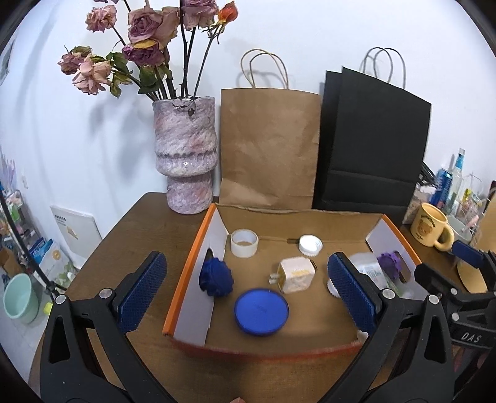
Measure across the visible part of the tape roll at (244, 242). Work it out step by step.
True span ≈ 4.9 cm
Edge pixels: (244, 228), (244, 258)
Apparent span = 258 − 228 = 30 px
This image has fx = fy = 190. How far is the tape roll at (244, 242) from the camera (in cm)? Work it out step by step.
Depth = focal length × true span / apparent span = 190 × 4.9 / 30 = 31.0 cm
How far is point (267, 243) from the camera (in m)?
0.327
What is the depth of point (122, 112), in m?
0.397
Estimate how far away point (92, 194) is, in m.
0.530
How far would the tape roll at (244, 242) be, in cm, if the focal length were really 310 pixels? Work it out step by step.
Depth = focal length × true span / apparent span = 310 × 4.9 / 30 = 50.6 cm
